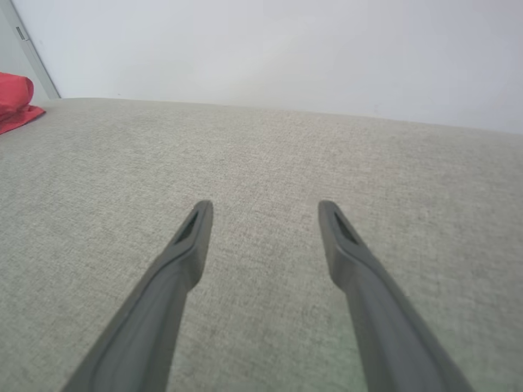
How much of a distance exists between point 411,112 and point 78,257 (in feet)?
1.579

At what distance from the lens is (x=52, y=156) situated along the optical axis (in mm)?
244

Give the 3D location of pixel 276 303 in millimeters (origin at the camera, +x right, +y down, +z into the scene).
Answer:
(7, 46, 113)

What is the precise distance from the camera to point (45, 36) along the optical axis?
2.223 ft

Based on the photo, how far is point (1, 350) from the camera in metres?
0.107

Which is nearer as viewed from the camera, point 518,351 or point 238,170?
point 518,351

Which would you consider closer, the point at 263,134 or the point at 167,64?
the point at 263,134

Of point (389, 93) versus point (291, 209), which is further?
point (389, 93)

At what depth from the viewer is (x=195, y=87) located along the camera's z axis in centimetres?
57.9

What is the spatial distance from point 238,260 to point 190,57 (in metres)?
0.536

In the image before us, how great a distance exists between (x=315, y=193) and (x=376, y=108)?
0.357 meters

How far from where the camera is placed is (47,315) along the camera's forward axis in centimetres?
11.8

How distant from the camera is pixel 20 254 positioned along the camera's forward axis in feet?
0.487

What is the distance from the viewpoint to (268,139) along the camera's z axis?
0.774 ft

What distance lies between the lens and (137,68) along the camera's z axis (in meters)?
0.617

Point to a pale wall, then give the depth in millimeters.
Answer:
(322, 55), 436 millimeters

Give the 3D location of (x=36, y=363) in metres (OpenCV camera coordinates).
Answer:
(-0.090, 0.068, 0.102)

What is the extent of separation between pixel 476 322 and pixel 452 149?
155 millimetres

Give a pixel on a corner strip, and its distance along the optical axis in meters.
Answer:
[28, 49], 0.712 meters
